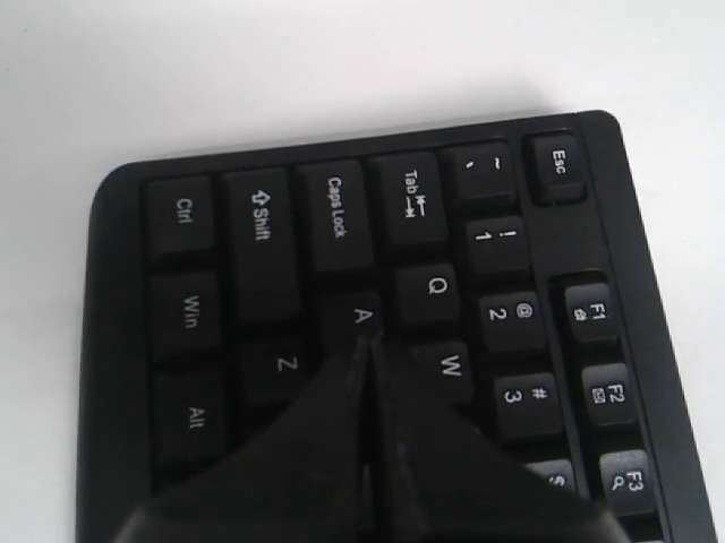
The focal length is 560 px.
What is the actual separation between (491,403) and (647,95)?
107 millimetres

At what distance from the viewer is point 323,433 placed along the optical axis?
0.076m

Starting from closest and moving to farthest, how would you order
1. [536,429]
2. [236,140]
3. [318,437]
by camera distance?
[318,437], [536,429], [236,140]

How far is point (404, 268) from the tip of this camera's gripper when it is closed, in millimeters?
34

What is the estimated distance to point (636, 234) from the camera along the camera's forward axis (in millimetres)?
140

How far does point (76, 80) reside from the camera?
164 mm

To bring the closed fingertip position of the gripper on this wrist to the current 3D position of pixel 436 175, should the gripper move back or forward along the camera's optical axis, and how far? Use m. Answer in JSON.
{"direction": "forward", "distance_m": 0.021}

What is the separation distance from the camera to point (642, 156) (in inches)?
6.52

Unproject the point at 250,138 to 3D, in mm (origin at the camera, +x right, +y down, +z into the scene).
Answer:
(-32, -32, 162)

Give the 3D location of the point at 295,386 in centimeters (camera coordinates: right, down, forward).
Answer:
(-1.5, 3.2, 13.0)

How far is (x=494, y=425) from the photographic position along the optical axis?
129 millimetres

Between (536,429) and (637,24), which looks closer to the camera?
(536,429)

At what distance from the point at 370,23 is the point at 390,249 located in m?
0.078

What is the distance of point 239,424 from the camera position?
0.421ft

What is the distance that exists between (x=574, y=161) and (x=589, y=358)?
1.93 inches

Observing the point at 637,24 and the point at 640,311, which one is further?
the point at 637,24

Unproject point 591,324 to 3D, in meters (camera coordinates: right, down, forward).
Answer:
(0.055, 0.018, 0.133)

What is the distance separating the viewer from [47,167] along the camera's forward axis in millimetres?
158

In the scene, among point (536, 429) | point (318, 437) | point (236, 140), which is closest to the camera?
point (318, 437)

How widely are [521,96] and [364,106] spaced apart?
48 millimetres

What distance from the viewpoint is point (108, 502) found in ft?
0.415

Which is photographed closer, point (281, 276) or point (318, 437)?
point (318, 437)

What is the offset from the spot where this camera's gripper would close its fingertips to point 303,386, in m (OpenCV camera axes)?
(-0.015, -0.002, 0.010)

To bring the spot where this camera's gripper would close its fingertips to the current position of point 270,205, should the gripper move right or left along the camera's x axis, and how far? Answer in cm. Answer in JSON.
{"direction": "left", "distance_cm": 2.4}

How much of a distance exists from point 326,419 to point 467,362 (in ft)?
0.194

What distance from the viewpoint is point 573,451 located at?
0.129 metres

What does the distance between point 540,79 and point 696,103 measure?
0.047 metres
